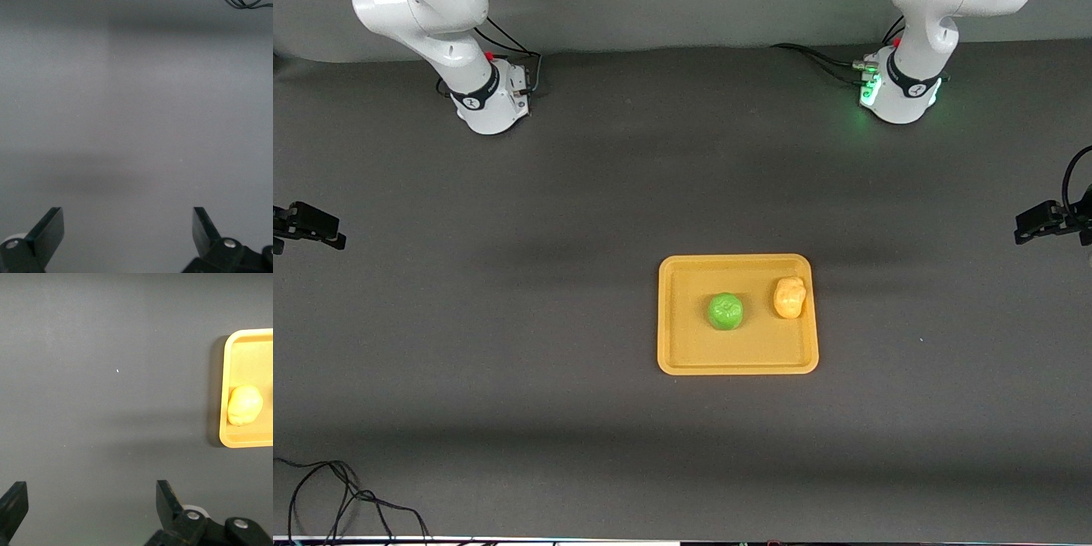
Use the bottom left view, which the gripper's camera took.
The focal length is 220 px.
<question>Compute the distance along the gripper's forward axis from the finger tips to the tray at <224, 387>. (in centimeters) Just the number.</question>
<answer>32.8</answer>
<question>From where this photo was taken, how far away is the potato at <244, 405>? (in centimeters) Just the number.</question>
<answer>46.6</answer>
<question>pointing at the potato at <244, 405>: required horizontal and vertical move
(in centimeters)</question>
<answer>30.4 right, then 5.0 up</answer>
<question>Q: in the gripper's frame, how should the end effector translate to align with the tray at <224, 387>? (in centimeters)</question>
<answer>26.9 right, then 8.9 up</answer>
